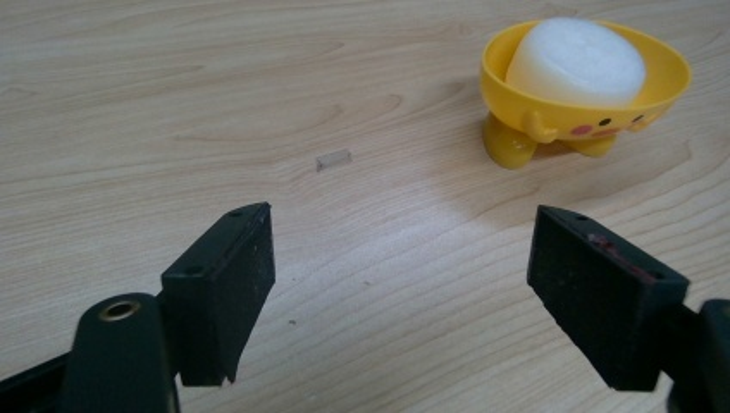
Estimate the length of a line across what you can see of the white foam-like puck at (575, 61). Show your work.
Physical size ≈ 6.5 cm
Opposite edges: (517, 47), (644, 79)
Size in the image = √((644 − 517)² + (79 − 47)²) = 131 px
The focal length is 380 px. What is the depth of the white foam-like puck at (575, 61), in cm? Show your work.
Depth = focal length × physical size ÷ size in the image = 380 × 6.5 ÷ 131 = 18.9 cm
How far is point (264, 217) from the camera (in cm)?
9.3
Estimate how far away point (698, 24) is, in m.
0.356
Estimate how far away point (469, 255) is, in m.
0.193
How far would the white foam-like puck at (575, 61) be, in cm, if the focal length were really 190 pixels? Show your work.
Depth = focal length × physical size ÷ size in the image = 190 × 6.5 ÷ 131 = 9.4 cm
